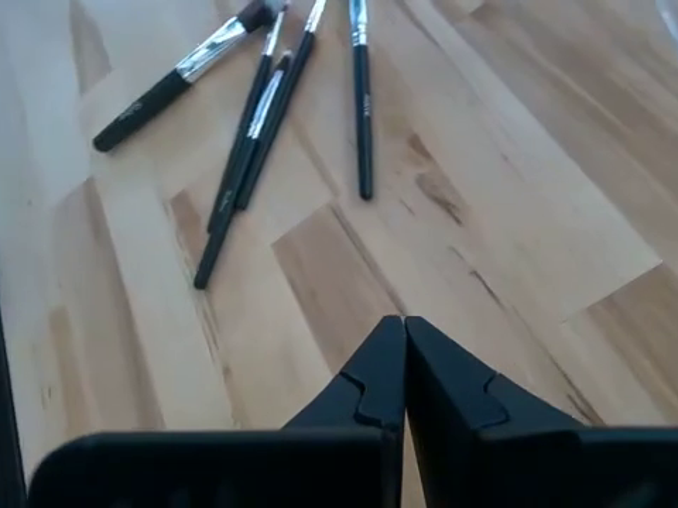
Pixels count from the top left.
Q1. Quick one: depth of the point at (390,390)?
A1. Roughly 6.9 cm

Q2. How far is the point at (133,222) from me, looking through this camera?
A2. Roughly 27.3 cm

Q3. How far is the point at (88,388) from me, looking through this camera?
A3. Roughly 25.1 cm

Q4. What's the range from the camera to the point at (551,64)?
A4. Roughly 19.4 cm

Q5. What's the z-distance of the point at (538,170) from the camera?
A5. Roughly 18.4 cm

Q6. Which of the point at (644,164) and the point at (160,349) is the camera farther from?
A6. The point at (160,349)

